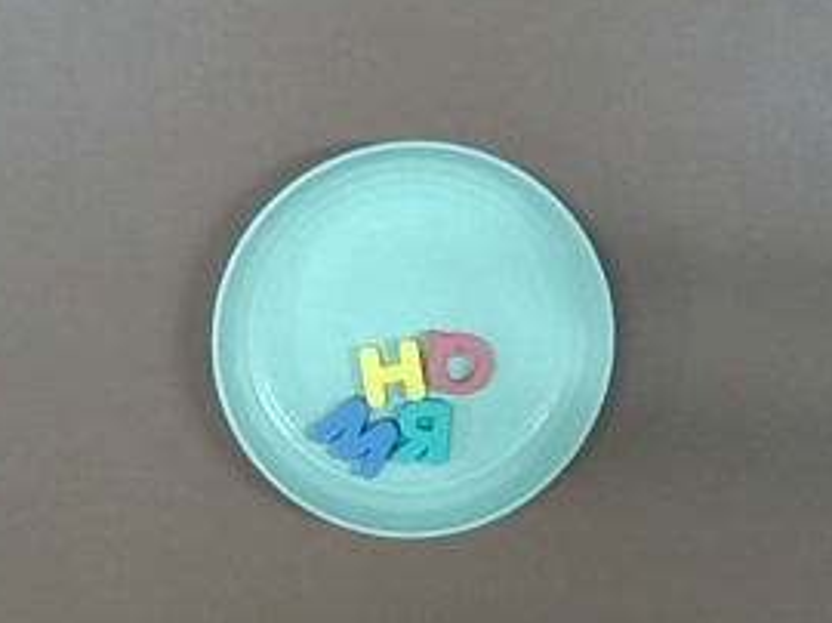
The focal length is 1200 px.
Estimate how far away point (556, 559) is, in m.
0.641
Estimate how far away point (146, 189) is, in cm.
59.8
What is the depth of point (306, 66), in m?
0.595
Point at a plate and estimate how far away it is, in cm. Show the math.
Location: (417, 260)
Edge pixels: (214, 339), (611, 339)
Size in the image = 611 - 214 = 397 px
Actual size ≈ 19.8 cm
Depth = focal length × actual size / size in the image = 1200 × 19.8 / 397 = 59.8 cm
